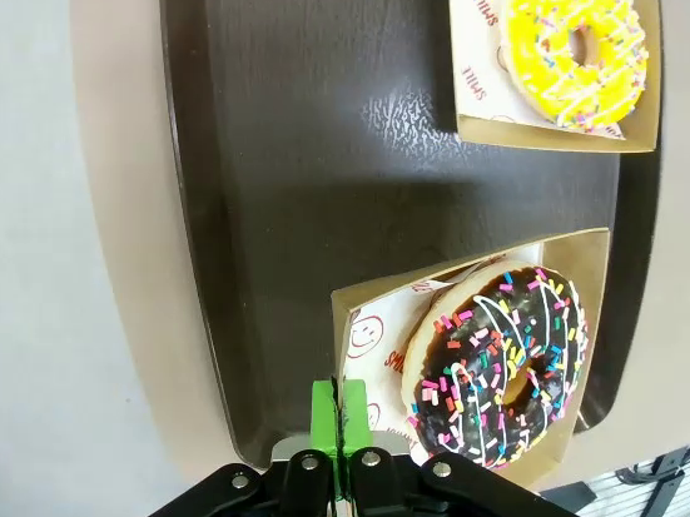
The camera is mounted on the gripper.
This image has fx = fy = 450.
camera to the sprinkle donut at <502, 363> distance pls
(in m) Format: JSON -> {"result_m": 0.161}
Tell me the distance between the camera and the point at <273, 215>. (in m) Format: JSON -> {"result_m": 0.260}
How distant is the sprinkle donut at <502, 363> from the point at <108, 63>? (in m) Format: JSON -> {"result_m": 0.260}
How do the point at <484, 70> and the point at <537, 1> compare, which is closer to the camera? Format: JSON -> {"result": "point at <537, 1>"}
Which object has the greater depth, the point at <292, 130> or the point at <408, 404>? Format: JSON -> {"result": "point at <292, 130>"}
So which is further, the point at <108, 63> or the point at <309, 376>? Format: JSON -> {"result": "point at <309, 376>"}
